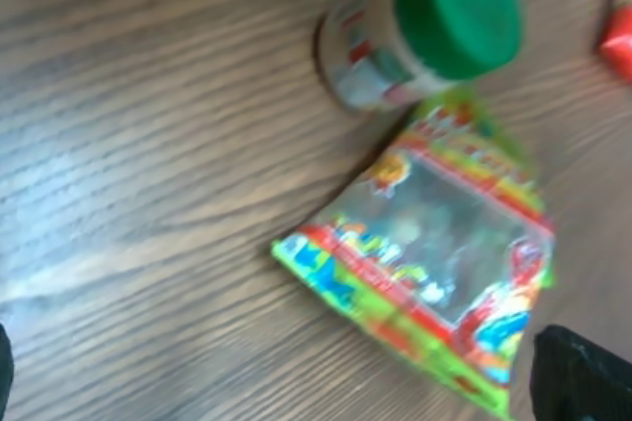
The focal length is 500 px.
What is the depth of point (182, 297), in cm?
21.5
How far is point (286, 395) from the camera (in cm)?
23.4
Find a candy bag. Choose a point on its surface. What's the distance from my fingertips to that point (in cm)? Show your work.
Where the fingertips would meet: at (261, 351), depth ≈ 9.5 cm
Candy bag: at (420, 253), depth ≈ 23.3 cm
Ahead = object depth − fingertip depth = 23.3 − 9.5 = 13.8 cm
Right of the fingertips ≈ 7.3 cm
Down from the fingertips ≈ 0.3 cm
Distance = √(ahead² + right² + down²) = √(13.8² + 7.3² + 0.3²) = 15.6 cm
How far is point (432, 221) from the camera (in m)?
0.243
